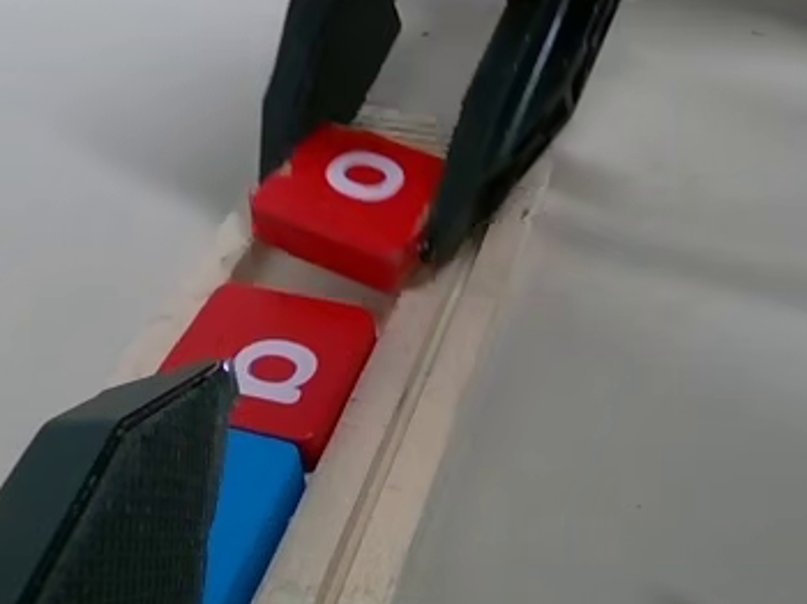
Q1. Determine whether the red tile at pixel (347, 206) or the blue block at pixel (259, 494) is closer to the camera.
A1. Pretty sure it's the blue block.

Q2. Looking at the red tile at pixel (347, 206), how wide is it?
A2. That'd be about 3.0 centimeters.

